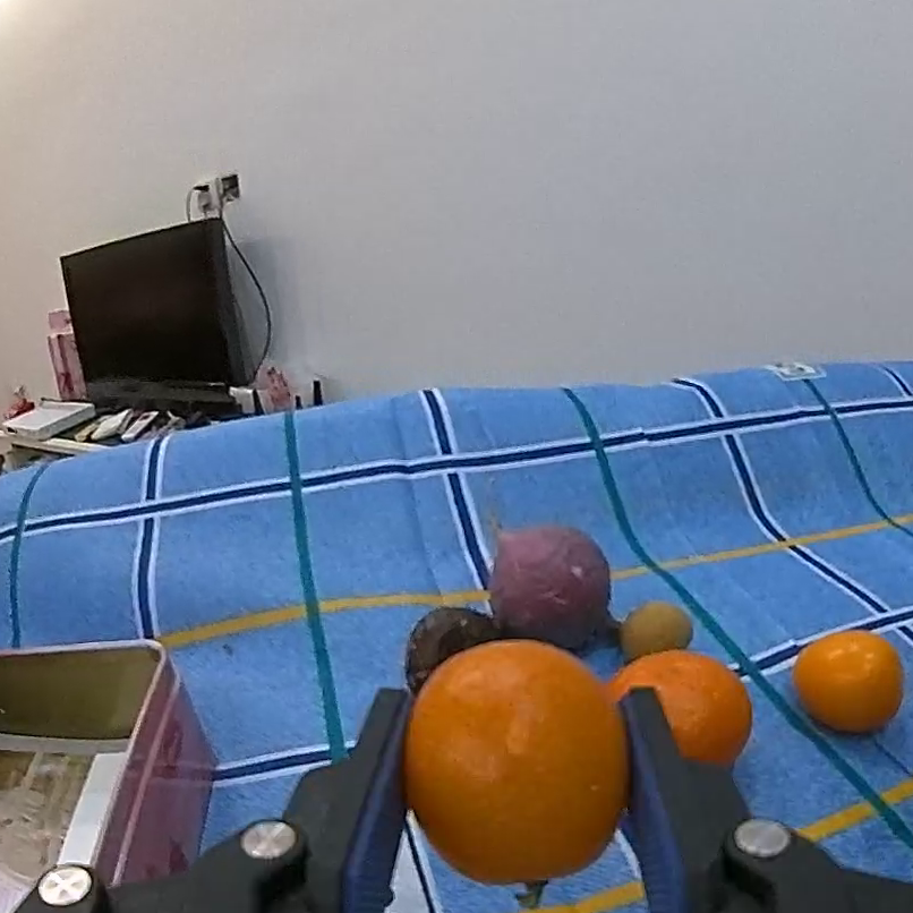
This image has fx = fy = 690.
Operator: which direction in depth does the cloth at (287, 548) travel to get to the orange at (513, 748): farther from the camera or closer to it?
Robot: Closer
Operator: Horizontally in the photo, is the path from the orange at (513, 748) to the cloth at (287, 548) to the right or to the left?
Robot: Left
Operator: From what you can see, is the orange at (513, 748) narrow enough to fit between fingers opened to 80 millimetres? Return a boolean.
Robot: True
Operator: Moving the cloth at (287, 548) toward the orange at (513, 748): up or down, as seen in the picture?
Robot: Down
